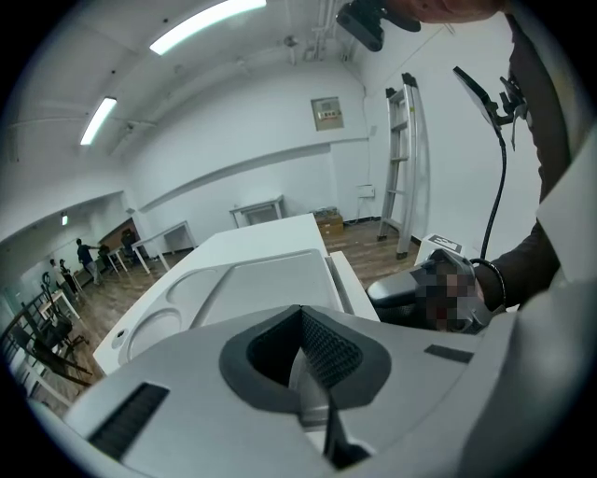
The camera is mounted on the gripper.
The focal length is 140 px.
**checking depth order, pixel (248, 113) or the grey tray seen at (261, 279) nearer the camera?**
The grey tray seen at (261, 279)

**How far back from the white table seen at (275, 237) is pixel (377, 213) along the optical axis?**
About 1.81 m

**Say how far the grey tray seen at (261, 279) is from the white table seen at (275, 237).**
About 0.36 m

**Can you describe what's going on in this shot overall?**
A fisheye view of a white-walled room with a wood-look floor, seen from just behind a grey and black gripper. A long white table with a shallow compartment tray sits ahead, and someone's arm is at the right with the hand pixelated. A few people and more tables are in the background at the left.

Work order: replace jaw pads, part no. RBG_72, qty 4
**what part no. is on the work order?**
RBG_72

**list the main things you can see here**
A gripper, a white table with a compartment tray, a ladder, a person's arm, a cardboard box, ceiling lights, more tables and some people in the background.

**Which is closer: pixel (215, 303), pixel (333, 201)?**
Pixel (215, 303)

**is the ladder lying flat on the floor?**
No, it's upright against the wall.

